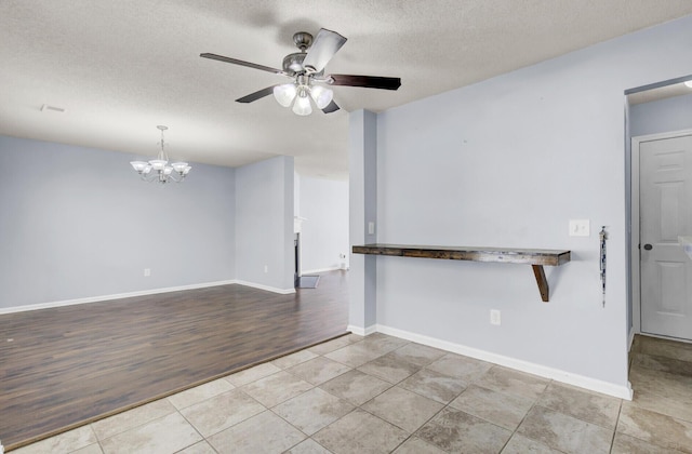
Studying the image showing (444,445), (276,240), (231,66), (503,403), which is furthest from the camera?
(276,240)

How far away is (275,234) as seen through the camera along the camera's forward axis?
5914 mm

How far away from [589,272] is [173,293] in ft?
19.3

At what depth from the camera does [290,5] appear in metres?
1.86

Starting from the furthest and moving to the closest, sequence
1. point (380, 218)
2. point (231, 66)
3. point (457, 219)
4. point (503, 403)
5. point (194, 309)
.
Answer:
point (194, 309), point (380, 218), point (457, 219), point (231, 66), point (503, 403)

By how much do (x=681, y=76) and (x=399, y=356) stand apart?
2.74m

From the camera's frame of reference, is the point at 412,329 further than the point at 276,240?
No

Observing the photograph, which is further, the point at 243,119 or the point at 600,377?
the point at 243,119

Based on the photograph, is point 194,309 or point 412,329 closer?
point 412,329

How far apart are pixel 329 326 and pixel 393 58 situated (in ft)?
9.23

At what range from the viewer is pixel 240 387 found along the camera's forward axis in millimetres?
2414

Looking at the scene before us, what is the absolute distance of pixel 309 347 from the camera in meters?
3.20

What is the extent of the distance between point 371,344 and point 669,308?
2.99m

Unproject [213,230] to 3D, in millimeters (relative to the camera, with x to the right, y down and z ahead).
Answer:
(-2572, 73, 6504)

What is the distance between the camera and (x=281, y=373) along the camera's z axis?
2.64 m

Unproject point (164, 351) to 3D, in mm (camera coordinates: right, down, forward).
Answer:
(-1690, 1166, 3127)

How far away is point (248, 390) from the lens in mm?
2363

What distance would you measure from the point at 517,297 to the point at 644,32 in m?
1.94

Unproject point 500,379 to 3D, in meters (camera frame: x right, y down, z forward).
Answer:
(1.14, 1.14, 2.49)

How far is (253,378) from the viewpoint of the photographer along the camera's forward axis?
2.55m

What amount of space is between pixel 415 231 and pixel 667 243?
251cm

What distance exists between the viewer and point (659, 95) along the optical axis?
3158mm

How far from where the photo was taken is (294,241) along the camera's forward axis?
618 cm
